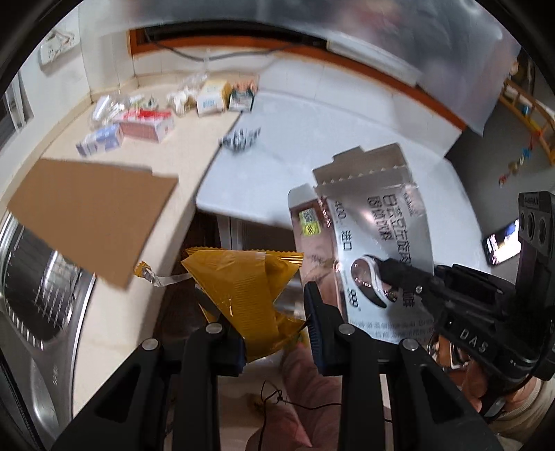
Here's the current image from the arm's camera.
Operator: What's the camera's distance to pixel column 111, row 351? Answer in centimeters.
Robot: 15.7 centimeters
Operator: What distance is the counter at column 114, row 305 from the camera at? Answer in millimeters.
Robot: 182 millimeters
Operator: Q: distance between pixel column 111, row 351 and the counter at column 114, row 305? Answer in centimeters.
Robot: 5.5 centimeters
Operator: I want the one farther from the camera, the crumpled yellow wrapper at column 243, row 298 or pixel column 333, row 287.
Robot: pixel column 333, row 287
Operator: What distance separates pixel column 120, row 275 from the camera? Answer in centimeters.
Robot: 19.3 centimeters
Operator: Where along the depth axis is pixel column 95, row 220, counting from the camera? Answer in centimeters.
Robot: 21.7 centimeters
